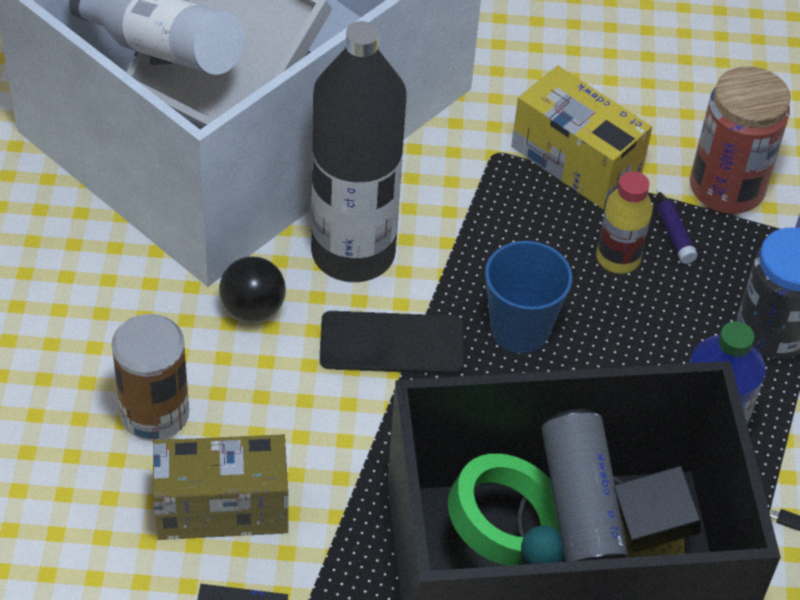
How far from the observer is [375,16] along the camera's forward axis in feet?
6.107

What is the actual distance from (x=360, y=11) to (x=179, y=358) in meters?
0.599

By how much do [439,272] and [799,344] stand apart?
1.213 ft

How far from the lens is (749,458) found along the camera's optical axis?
1.622 meters

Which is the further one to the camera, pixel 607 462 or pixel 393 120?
pixel 393 120

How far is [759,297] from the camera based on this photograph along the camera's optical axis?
1.841m

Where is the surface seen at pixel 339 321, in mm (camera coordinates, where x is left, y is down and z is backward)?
(60, 21, -1894)

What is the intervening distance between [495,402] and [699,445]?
0.221 metres

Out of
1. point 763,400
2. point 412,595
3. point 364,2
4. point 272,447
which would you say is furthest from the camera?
point 364,2

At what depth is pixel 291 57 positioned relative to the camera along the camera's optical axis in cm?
186.9

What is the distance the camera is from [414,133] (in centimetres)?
206.7

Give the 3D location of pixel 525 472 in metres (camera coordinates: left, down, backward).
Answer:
(-0.113, 0.156, -1.712)

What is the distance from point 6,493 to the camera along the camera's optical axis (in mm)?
1766

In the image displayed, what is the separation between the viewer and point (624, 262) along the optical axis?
6.380ft

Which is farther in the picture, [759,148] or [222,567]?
[759,148]

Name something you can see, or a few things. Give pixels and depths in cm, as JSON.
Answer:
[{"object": "ball", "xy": [252, 289], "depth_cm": 185.0}, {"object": "marker", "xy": [675, 229], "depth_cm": 197.6}]

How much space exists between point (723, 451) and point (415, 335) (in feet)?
1.153

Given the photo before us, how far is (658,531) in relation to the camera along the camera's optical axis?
1594mm
